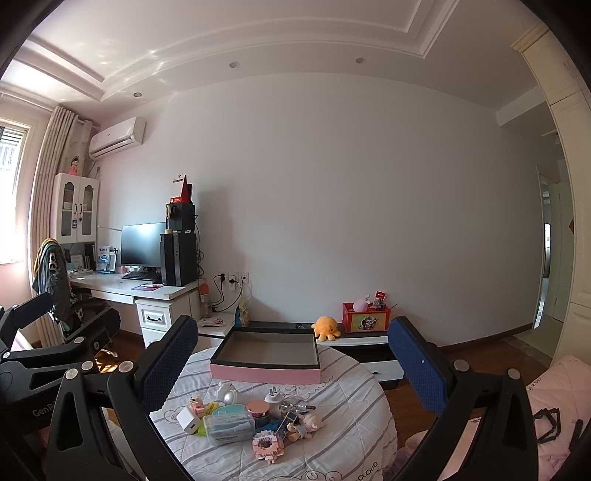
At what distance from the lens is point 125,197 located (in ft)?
5.91

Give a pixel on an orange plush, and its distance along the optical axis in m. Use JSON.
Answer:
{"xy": [325, 327], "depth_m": 1.441}

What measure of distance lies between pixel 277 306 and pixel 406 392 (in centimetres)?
120.5

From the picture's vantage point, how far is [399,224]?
5.480 ft

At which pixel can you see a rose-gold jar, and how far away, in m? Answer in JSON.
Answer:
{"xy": [259, 409], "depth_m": 0.358}

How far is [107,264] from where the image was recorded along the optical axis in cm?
178.4

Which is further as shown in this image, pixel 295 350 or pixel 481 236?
pixel 481 236

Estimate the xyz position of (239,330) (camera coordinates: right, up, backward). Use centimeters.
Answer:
(-18.1, -26.7, -74.3)

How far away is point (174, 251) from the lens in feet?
4.68

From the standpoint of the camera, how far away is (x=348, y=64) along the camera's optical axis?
1.45 m

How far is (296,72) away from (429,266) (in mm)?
2111

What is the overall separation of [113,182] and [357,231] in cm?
249.5

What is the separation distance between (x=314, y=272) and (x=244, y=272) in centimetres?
54.2

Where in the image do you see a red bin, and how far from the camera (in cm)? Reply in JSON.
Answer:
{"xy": [365, 318], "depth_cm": 150.4}

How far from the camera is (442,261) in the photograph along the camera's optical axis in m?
1.66

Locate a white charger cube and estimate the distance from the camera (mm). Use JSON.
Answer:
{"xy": [189, 419], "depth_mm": 312}

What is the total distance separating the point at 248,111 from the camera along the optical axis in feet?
5.56

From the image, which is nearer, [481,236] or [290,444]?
[290,444]

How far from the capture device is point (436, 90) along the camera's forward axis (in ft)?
5.09

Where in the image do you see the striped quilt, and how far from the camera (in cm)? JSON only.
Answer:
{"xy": [332, 444], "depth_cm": 30.1}

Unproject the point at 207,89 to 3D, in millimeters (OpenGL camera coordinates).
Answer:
(-829, 1609, -1696)

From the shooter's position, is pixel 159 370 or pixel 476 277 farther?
pixel 476 277
